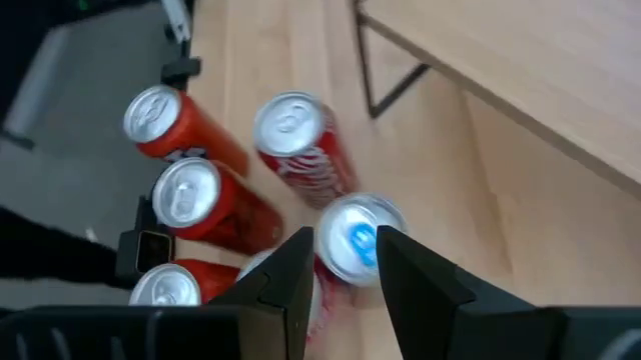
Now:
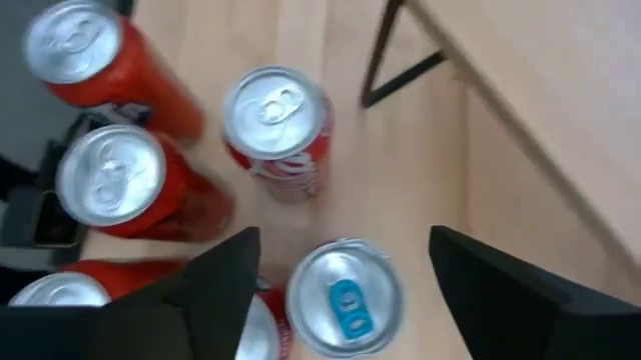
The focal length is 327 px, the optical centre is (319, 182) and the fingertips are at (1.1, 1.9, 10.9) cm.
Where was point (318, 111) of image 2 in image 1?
[321, 115]
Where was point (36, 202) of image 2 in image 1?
[136, 239]
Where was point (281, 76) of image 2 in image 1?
[292, 98]
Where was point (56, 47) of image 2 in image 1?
[141, 120]
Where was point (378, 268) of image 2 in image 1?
[382, 210]
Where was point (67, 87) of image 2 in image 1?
[150, 143]
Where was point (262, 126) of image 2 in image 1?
[283, 134]
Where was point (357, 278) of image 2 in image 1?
[366, 219]
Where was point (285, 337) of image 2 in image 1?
[327, 287]
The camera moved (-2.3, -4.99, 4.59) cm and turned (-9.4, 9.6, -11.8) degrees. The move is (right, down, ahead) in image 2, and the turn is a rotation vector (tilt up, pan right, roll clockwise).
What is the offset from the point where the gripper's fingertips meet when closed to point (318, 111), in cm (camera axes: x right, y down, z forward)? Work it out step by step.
In image 1: (321, 115)
Lens distortion: small
Without the rotation = (321, 115) rotated by (9.4, -9.6, 11.8) degrees = (285, 52)
Disparity in y = 52 - 111 = -59 px
Pixels from centre = 52 - 182 = -130 px
Depth = (focal length * move down - pixels from centre * move ahead) / disparity = (327 * (-4.99) - (-130) * 4.59) / (-59) = (-1631.73 - (-596.7)) / (-59) = -1035.03 / (-59) = 17.5 cm
Right of the camera = (x - centre x) * depth / focal length = (318 - 319) * 17.5 / 327 = -0.1 cm
Down from the camera = (y - centre y) * depth / focal length = (111 - 182) * 17.5 / 327 = -3.8 cm
From the fingertips = (right, down, depth) - fingertips = (-0.1, -3.8, 17.5) - (1.1, 1.9, 10.9) = (-1.2, -5.7, 6.6) cm
Would the fingertips close on that exact spot? no
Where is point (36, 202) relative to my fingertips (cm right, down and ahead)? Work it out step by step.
In image 1: (136, 239)
Lens distortion: small
Without the rotation = (136, 239) rotated by (9.4, -9.6, 11.8) degrees = (54, 140)
Disparity in y = 140 - 202 = -62 px
Pixels from centre = 140 - 182 = -42 px
Depth = (focal length * move down - pixels from centre * move ahead) / disparity = (327 * (-4.99) - (-42) * 4.59) / (-62) = (-1631.73 - (-192.78)) / (-62) = -1438.95 / (-62) = 23.2 cm
Right of the camera: about -20.3 cm
Down from the camera: about 1.5 cm
From the fingertips = (right, down, depth) - fingertips = (-20.3, 1.5, 23.2) - (1.1, 1.9, 10.9) = (-21.4, -0.4, 12.3) cm
Would the fingertips close on that exact spot? no
